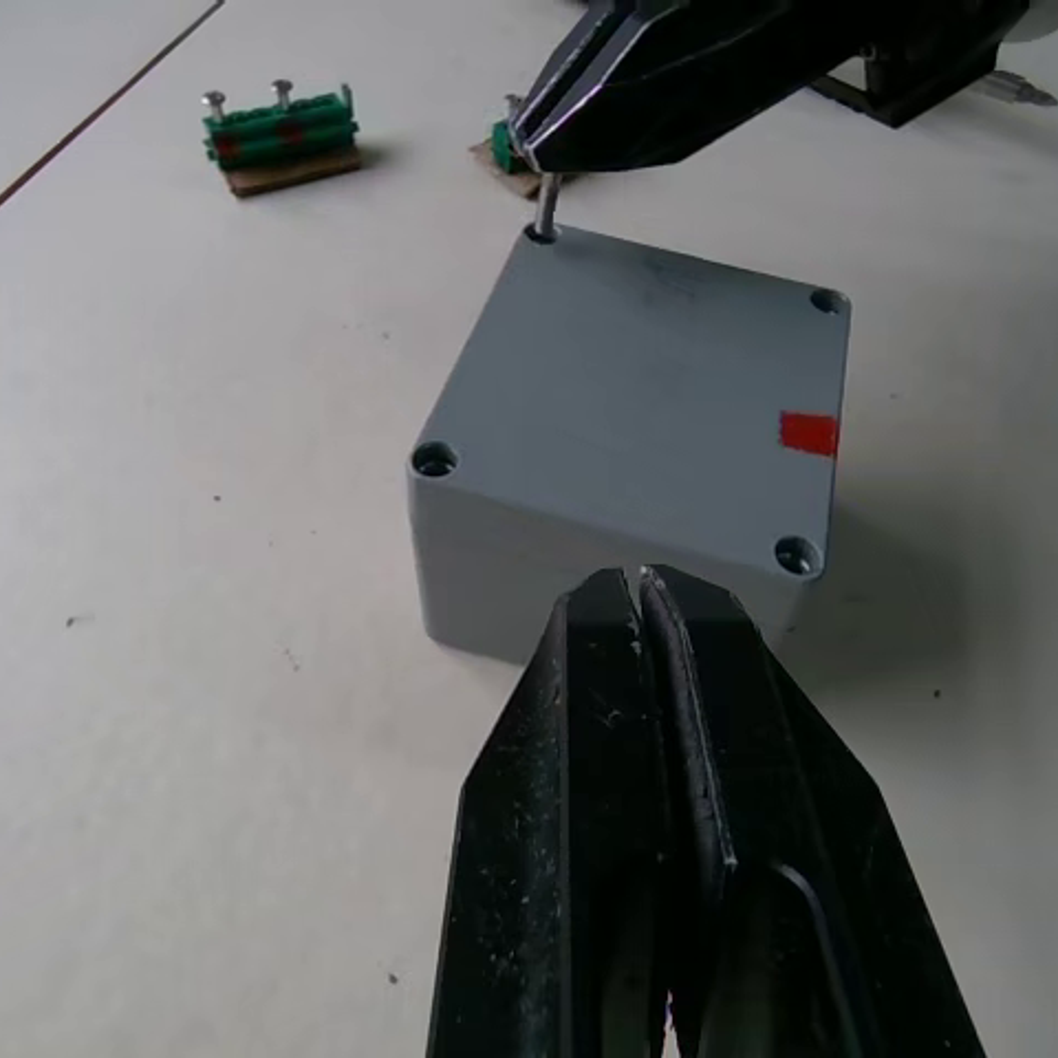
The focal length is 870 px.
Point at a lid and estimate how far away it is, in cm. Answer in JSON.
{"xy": [640, 386], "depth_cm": 15.9}
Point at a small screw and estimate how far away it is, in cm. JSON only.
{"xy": [541, 217], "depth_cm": 17.9}
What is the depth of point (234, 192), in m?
0.272
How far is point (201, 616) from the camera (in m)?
0.189
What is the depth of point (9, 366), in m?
0.226
